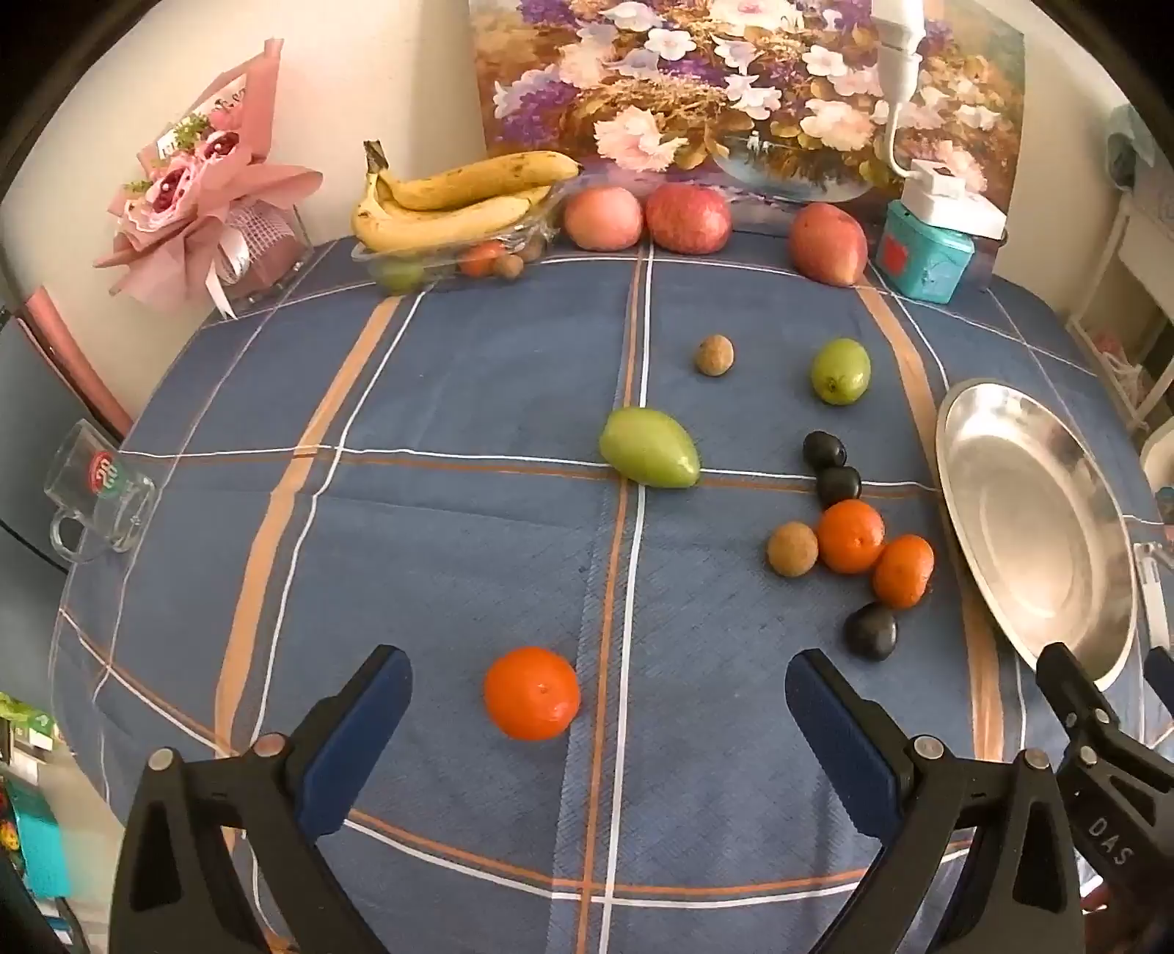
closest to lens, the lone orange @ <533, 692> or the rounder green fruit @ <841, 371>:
lone orange
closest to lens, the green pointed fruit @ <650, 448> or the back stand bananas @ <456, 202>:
green pointed fruit
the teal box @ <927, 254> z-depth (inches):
10.6
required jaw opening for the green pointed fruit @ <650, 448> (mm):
50
